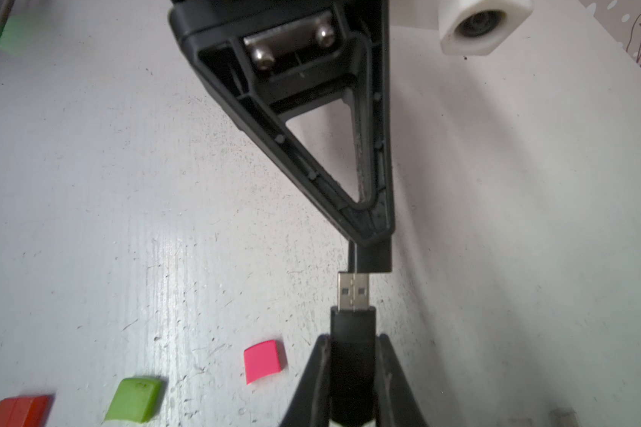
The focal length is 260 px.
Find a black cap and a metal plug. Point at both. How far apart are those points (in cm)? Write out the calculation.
Black cap: at (372, 259), depth ≈ 9.5 cm
Metal plug: at (354, 290), depth ≈ 9.3 cm
Gap across the image ≈ 1.2 cm
Depth gap = 9.5 - 9.3 = 0.2 cm
Total distance = sqrt(gap across the image^2 + depth gap^2) = sqrt(1.2^2 + 0.2^2) = 1.2 cm
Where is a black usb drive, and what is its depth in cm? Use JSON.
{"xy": [352, 328], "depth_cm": 9.2}
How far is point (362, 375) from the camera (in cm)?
8.8
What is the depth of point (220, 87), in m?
0.073
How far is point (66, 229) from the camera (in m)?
0.168
